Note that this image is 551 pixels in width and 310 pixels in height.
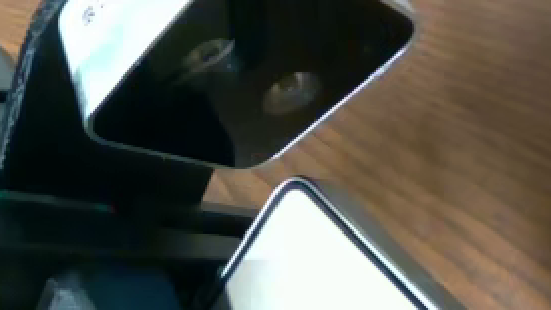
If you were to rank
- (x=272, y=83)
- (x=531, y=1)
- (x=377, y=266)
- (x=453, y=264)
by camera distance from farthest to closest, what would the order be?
(x=531, y=1) > (x=453, y=264) > (x=272, y=83) > (x=377, y=266)

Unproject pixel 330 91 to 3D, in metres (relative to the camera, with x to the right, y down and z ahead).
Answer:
(0.009, -0.010, 0.113)

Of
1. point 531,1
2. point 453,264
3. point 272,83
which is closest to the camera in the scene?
point 272,83

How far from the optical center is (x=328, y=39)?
0.102 meters

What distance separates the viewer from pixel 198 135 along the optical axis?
108 mm

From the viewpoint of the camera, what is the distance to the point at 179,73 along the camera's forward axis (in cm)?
9.5

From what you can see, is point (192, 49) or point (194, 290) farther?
point (194, 290)

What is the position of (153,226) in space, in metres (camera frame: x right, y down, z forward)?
(-0.024, 0.014, 0.127)

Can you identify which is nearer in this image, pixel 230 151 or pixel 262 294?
pixel 262 294

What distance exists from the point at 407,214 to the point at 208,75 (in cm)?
23.7

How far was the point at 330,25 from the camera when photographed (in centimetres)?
10.0

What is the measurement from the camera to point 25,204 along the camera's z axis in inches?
4.27

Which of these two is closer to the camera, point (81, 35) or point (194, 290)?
point (81, 35)

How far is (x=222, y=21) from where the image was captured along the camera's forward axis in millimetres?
90

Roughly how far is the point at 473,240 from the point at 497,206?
1.8 cm

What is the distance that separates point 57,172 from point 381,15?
0.207ft

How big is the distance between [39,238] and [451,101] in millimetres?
266

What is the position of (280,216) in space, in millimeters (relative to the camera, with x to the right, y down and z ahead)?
(0, 9, 94)

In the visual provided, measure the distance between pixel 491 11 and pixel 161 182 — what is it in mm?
258

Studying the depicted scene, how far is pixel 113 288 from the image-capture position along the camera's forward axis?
0.103m

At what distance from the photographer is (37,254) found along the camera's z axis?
99 millimetres

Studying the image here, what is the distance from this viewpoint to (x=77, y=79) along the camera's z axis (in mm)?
97
